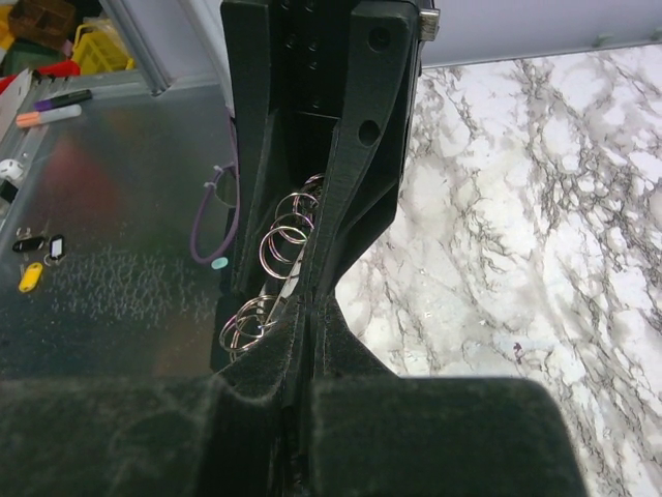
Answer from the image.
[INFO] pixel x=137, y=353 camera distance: 51.0 cm
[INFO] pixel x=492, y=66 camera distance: 71.4 cm
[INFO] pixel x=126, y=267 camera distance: 57.9 cm
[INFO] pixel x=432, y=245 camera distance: 54.3 cm
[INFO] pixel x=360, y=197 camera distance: 17.1 cm
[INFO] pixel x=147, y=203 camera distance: 63.6 cm
